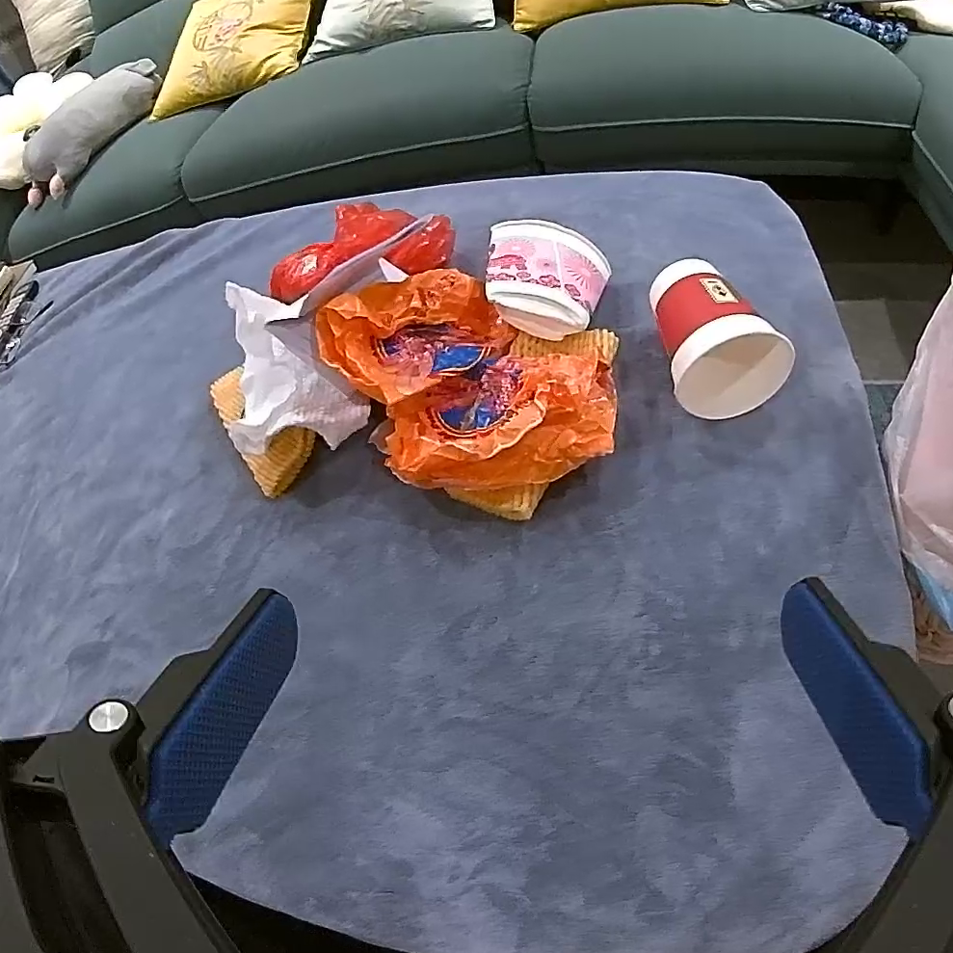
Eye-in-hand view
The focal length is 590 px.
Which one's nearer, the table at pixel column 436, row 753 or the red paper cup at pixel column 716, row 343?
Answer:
table
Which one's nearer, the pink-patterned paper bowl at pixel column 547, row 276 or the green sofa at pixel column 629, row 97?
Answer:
pink-patterned paper bowl
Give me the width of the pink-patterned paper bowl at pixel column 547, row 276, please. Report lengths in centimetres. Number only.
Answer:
7.7
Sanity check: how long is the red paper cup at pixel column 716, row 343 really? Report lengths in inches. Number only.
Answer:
3.9
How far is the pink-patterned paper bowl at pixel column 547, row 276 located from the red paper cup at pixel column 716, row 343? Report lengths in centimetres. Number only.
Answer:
11.8
